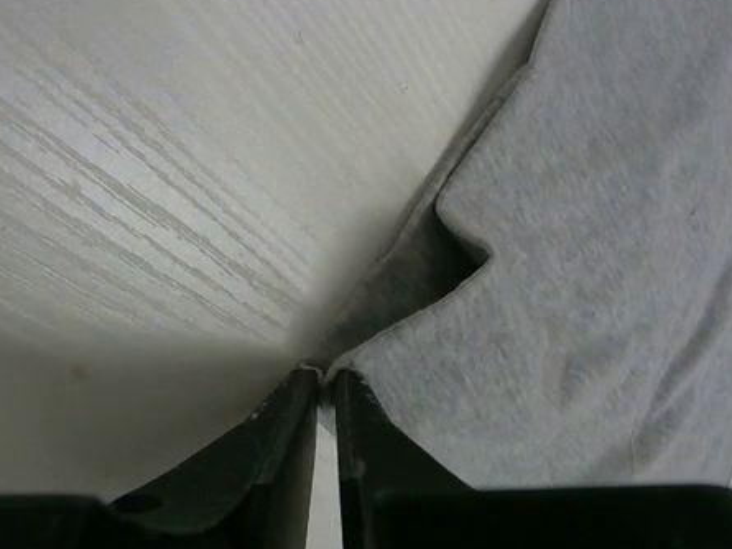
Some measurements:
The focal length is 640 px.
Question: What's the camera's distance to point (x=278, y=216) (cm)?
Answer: approx. 13.8 centimetres

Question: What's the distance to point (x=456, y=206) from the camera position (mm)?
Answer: approx. 173 millimetres

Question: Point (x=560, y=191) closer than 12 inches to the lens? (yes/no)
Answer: yes

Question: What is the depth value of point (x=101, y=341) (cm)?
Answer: approx. 11.5 centimetres

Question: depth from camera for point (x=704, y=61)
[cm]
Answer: approx. 27.0 centimetres

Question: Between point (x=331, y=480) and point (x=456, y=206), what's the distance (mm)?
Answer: approx. 80 millimetres

